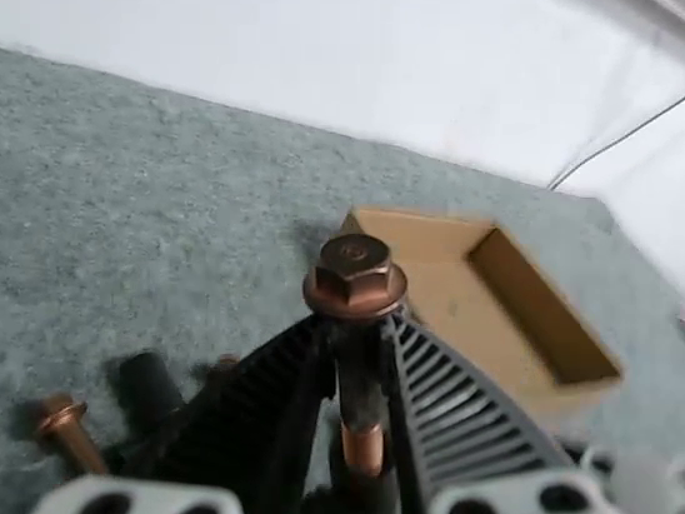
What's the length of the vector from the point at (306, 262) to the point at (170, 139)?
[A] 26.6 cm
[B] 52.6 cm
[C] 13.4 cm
[C] 13.4 cm
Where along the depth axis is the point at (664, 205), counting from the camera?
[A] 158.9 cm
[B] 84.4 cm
[B] 84.4 cm
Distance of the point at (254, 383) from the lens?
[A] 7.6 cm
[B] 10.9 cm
[B] 10.9 cm
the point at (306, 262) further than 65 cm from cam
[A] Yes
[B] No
[B] No
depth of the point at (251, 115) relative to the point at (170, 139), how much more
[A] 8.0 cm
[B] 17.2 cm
[A] 8.0 cm
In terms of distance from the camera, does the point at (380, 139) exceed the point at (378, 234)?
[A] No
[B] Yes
[B] Yes
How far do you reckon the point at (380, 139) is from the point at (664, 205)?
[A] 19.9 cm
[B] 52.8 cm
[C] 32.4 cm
[B] 52.8 cm
